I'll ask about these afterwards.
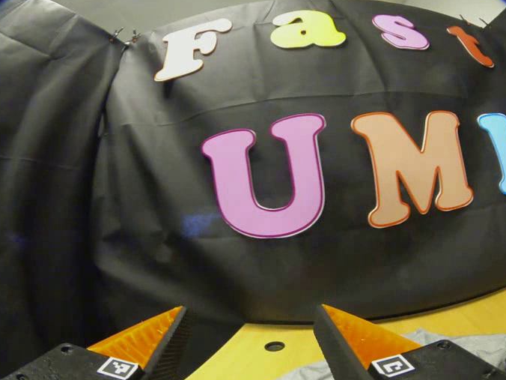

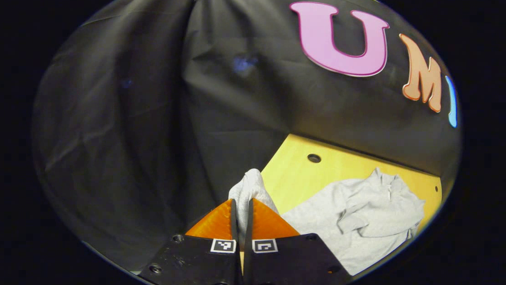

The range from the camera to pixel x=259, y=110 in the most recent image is 55 cm.
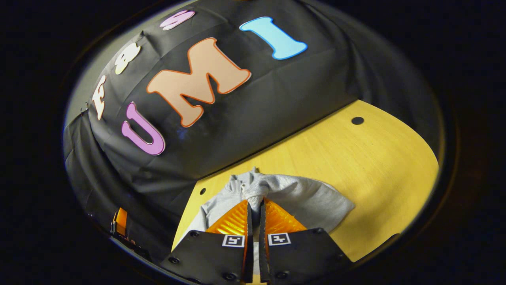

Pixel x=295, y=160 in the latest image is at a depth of 46 cm.
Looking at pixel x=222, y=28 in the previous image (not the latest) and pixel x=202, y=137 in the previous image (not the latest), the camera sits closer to pixel x=222, y=28 in the previous image (not the latest).
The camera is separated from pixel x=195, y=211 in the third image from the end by 62 cm.
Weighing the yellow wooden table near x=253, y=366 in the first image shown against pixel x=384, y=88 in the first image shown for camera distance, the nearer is the yellow wooden table near x=253, y=366 in the first image shown.
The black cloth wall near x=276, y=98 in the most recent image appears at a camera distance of 48 cm.
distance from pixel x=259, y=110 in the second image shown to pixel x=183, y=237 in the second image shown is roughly 53 cm
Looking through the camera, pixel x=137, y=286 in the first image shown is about 59 cm away.
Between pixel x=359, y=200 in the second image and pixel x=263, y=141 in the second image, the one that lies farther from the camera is pixel x=263, y=141 in the second image.
